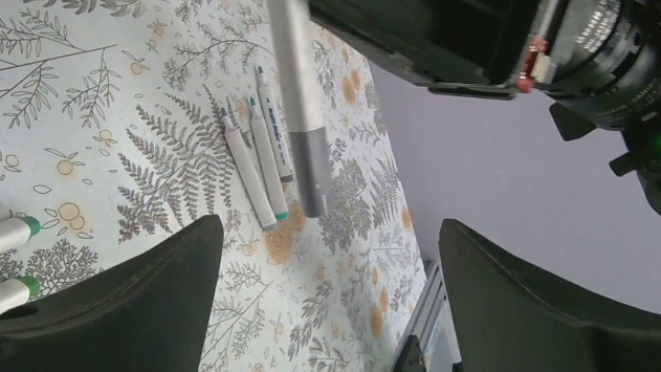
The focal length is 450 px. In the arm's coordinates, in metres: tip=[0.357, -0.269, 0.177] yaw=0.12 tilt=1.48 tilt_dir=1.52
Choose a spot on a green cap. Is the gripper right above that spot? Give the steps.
Green cap: pixel (30, 282)
Where the gripper would land: (32, 284)
Error right in the picture ≈ -0.005 m
Error up in the picture ≈ -0.002 m
Picture right, in the arm's axes = (cos(yaw), sin(yaw)) = (cos(0.12), sin(0.12)) = (0.993, 0.120)
Picture up, in the arm's axes = (-sin(yaw), cos(yaw)) = (-0.120, 0.993)
Move = error right × picture right + error up × picture up = -0.005 × (0.993, 0.120) + (-0.002) × (-0.120, 0.993) = (-0.005, -0.003) m
Goal = tip + move = (0.357, -0.269) + (-0.005, -0.003) = (0.352, -0.272) m
Length of the move = √((-0.005)² + (-0.003)²) = 0.006 m
Lined up (within 0.02 m)? 0.006 < 0.02, so yes
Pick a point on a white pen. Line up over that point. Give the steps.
White pen: pixel (249, 177)
Where the gripper would land: (32, 284)
Error right in the picture ≈ 0.136 m
Error up in the picture ≈ 0.120 m
Picture right, in the arm's axes = (cos(yaw), sin(yaw)) = (cos(0.12), sin(0.12)) = (0.993, 0.120)
Picture up, in the arm's axes = (-sin(yaw), cos(yaw)) = (-0.120, 0.993)
Move = error right × picture right + error up × picture up = 0.136 × (0.993, 0.120) + 0.120 × (-0.120, 0.993) = (0.121, 0.135) m
Goal = tip + move = (0.357, -0.269) + (0.121, 0.135) = (0.478, -0.134) m
Length of the move = √(0.121² + 0.135²) = 0.181 m
Lined up already (within 0.02 m)? 0.181 ≥ 0.02, so no
